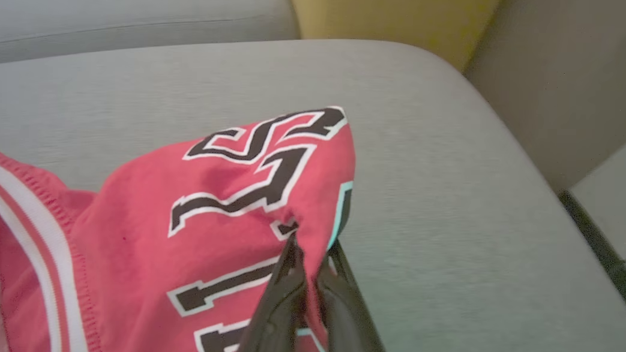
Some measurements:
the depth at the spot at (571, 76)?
Roughly 43 centimetres
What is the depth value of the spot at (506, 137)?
Roughly 32 centimetres
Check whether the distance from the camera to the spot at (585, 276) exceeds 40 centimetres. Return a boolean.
False
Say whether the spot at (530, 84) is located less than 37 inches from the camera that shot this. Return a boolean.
True
